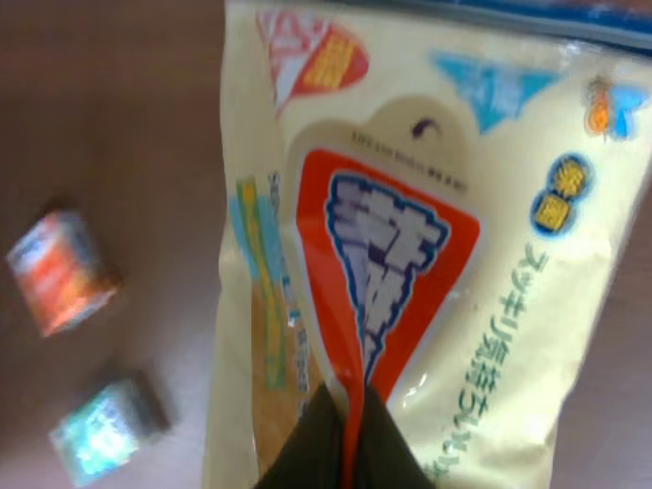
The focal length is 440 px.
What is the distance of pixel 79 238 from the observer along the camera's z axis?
34.9 centimetres

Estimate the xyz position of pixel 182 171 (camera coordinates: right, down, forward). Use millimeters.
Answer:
(-98, -50, 307)

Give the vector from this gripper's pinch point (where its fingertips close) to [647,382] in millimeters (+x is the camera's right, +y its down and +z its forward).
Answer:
(146, 30, 102)

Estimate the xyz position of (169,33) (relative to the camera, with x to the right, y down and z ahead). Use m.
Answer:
(-0.104, -0.141, 0.296)

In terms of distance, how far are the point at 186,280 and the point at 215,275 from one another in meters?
0.03

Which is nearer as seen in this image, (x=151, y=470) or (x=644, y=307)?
(x=644, y=307)

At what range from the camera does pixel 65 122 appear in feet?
1.16

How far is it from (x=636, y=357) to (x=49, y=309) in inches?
15.27

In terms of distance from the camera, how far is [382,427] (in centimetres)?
7.1

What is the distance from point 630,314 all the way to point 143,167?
1.028 ft

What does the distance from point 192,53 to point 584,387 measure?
0.30 m

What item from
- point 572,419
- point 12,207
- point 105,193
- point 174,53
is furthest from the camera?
point 12,207

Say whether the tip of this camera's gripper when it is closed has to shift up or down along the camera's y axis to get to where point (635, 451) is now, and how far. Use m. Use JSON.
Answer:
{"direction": "down", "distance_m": 0.065}

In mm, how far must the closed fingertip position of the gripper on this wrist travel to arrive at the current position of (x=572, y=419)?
177

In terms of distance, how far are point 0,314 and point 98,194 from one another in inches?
7.56

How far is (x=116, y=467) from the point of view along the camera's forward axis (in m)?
0.39

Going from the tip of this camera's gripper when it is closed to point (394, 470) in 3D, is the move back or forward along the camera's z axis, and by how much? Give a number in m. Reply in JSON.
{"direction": "back", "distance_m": 0.036}

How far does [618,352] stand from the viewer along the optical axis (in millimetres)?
201

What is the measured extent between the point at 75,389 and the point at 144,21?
311 mm

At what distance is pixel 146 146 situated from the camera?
0.32 m

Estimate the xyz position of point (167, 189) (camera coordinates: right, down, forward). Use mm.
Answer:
(-111, -39, 315)

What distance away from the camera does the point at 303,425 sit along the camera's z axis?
0.07 meters

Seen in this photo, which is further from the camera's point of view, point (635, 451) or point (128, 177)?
point (128, 177)

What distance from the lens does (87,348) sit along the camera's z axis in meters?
0.38

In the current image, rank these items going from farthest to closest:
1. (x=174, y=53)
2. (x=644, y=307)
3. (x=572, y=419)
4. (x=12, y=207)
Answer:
(x=12, y=207), (x=174, y=53), (x=572, y=419), (x=644, y=307)

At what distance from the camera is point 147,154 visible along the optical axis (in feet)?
1.05

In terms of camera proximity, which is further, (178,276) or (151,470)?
(151,470)
